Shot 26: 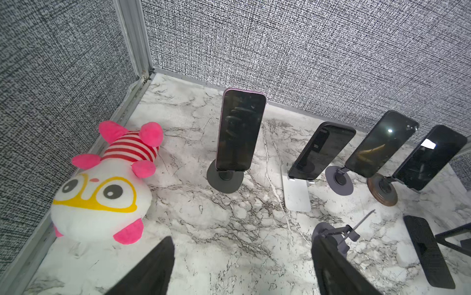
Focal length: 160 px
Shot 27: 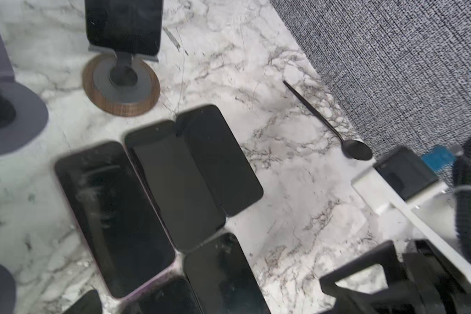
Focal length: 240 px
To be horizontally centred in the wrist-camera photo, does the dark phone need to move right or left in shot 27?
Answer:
right
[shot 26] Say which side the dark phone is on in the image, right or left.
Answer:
right
